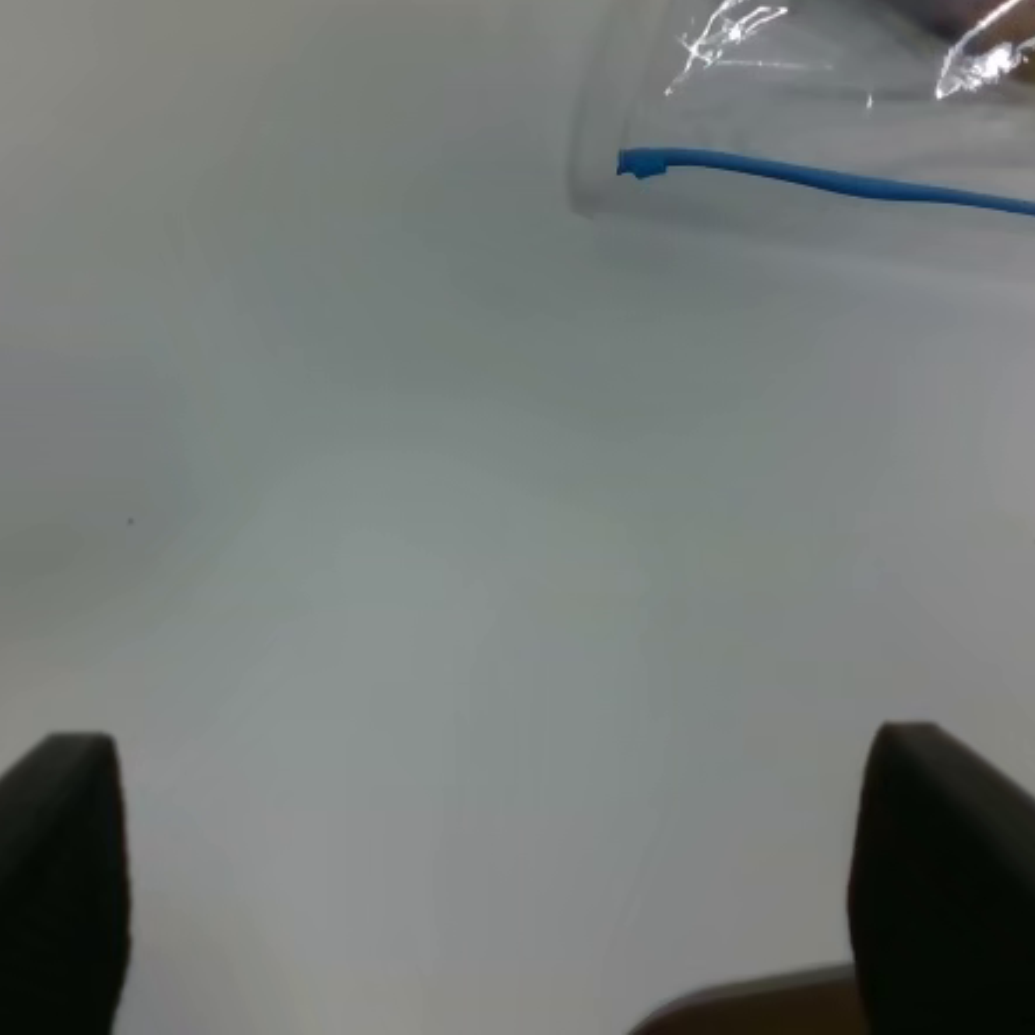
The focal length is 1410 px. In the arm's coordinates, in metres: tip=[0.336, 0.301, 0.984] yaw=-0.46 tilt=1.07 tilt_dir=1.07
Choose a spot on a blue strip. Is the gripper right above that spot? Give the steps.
Blue strip: at (643, 160)
Where the gripper would land: below the image
Gap right in the image ~ 0.085 m
Gap up in the image ~ 0.368 m
Image right, in the arm's axes = (cos(yaw), sin(yaw)) = (cos(-0.46), sin(-0.46)) = (0.896, -0.444)
Image up, in the arm's axes = (-sin(yaw), cos(yaw)) = (0.444, 0.896)
Move = gap right * image right + gap up * image up = 0.085 * (0.896, -0.444) + 0.368 * (0.444, 0.896) = (0.240, 0.292) m
Target = tip + move = (0.336, 0.301) + (0.240, 0.292) = (0.576, 0.593) m
Length of the move = sqrt(0.240**2 + 0.292**2) = 0.378 m
Lined up (within 0.02 m)? 0.378 >= 0.02, so no
